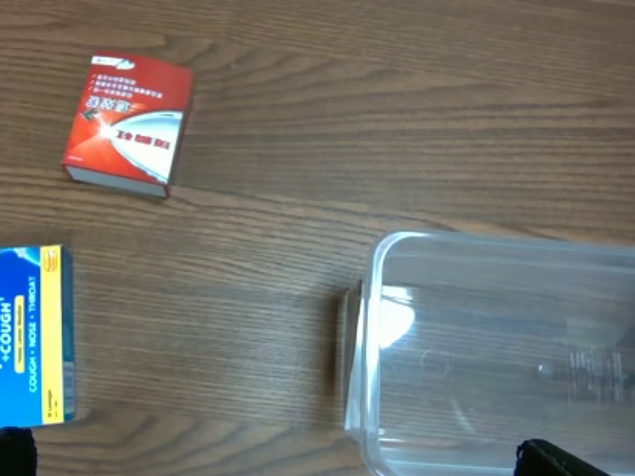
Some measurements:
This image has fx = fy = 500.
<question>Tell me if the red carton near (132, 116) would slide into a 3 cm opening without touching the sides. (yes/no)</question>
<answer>No</answer>
